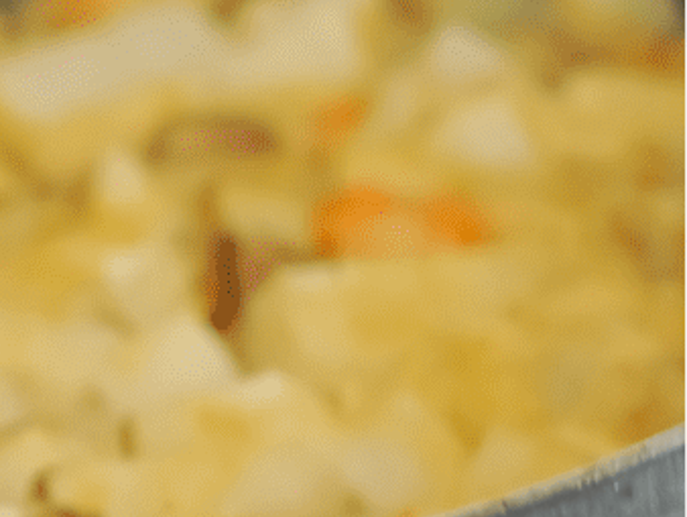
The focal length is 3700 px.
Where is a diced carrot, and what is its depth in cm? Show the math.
Location: (395, 224)
Edge pixels: (311, 224), (486, 222)
Span in pixels = sqrt((486 - 311)^2 + (224 - 222)^2) = 175 px
Real span ≈ 2.5 cm
Depth = focal length * real span / span in pixels = 3700 * 2.5 / 175 = 52.9 cm
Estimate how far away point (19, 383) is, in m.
0.507
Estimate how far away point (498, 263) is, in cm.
52.2
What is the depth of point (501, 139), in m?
0.549
